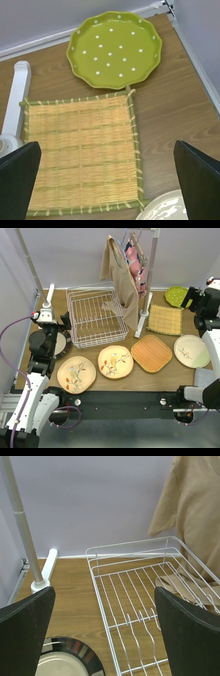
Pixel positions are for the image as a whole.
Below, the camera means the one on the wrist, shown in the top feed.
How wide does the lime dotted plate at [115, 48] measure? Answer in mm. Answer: 192 mm
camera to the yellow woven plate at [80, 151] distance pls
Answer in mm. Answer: 432 mm
